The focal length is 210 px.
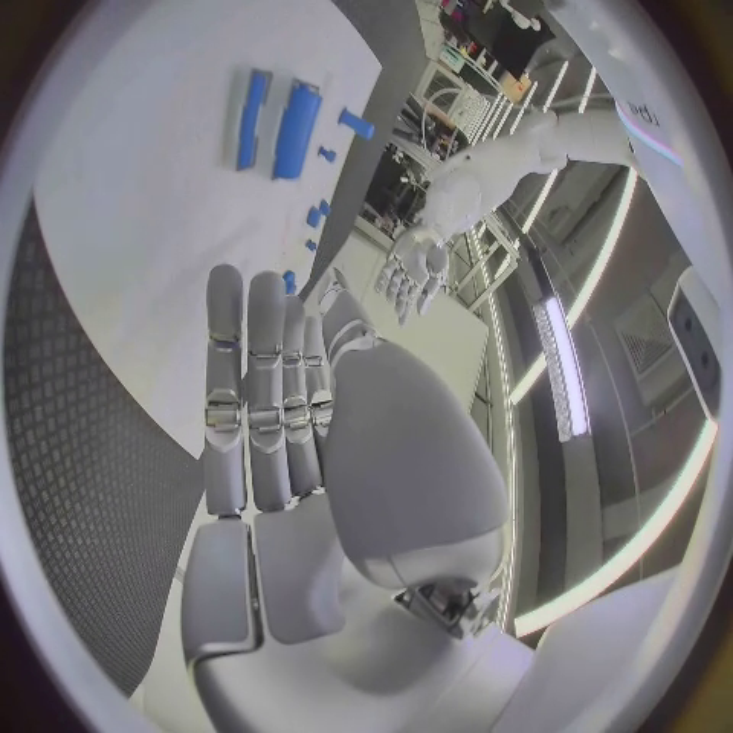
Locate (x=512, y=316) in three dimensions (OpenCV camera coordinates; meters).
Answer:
(1.800, -0.463, 1.993)

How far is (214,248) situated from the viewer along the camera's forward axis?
0.418 feet

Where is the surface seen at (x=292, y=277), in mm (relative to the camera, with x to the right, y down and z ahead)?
(-111, -118, 317)

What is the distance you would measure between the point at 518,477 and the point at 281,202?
1870 mm

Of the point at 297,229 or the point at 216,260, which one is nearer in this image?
the point at 216,260

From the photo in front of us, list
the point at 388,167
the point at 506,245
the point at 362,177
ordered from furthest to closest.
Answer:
the point at 388,167 → the point at 506,245 → the point at 362,177

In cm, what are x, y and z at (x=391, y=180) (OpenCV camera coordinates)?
(27.8, -128.2, 148.6)

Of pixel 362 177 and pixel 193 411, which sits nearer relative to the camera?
pixel 193 411

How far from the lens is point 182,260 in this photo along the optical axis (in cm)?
10.0

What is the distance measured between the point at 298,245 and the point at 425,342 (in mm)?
1089

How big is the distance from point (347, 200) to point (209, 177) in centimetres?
46.8

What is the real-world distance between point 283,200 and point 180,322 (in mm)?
146

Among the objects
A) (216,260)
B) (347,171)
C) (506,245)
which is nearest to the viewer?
(216,260)

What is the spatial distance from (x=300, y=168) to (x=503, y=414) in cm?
205.0

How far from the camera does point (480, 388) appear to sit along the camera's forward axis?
1.910 m

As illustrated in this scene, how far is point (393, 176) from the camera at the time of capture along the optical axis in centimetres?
145.7

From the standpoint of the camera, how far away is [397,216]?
1719mm

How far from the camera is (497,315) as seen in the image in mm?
2006

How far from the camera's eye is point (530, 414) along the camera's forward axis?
1.523m

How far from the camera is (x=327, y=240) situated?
1.661 ft

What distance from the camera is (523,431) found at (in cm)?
142.7

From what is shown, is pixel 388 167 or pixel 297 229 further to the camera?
pixel 388 167

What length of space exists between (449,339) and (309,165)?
4.157ft
